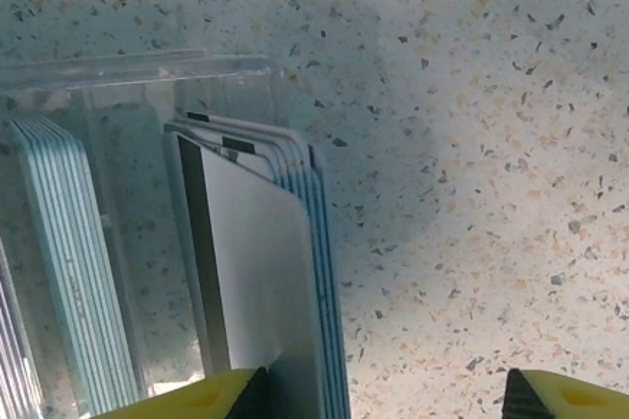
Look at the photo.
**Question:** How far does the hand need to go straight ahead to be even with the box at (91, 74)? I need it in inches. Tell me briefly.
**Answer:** That'd be 2.9 inches.

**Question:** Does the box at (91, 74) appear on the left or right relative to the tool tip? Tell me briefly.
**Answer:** left

